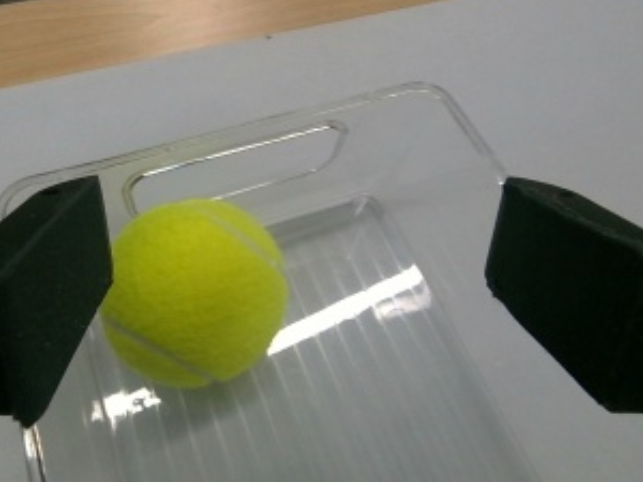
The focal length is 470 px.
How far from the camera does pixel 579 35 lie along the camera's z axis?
0.34m

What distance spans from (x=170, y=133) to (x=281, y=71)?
0.260ft

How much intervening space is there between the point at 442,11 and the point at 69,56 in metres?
0.25

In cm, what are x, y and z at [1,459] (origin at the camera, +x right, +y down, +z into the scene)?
(-11.7, 8.0, 15.7)

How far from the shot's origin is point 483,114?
0.937 feet

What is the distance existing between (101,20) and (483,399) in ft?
1.04

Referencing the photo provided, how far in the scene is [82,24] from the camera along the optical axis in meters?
0.29

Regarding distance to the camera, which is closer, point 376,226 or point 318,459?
point 318,459

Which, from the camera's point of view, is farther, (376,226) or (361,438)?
(376,226)

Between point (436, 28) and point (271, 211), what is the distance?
0.600ft

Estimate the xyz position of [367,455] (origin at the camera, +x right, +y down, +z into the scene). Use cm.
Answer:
(1.7, 8.3, 18.2)

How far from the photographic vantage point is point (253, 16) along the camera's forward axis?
1.057 ft

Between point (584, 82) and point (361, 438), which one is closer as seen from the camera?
point (361, 438)

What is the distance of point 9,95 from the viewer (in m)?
0.23

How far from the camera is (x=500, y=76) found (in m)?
0.30

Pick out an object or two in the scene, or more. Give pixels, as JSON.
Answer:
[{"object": "clear rectangular plastic tray", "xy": [416, 414]}]

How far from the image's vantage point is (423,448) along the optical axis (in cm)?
18.8

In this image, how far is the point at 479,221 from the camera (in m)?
0.25
